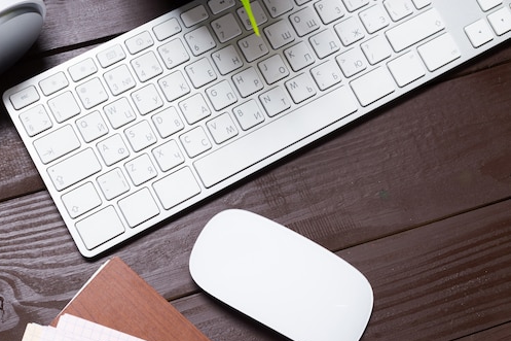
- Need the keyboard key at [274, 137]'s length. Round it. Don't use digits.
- Ten centimetres
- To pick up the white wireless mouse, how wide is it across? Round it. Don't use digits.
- Five centimetres
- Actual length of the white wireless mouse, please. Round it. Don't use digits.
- Eleven centimetres
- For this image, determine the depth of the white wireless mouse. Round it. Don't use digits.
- Fifty-seven centimetres
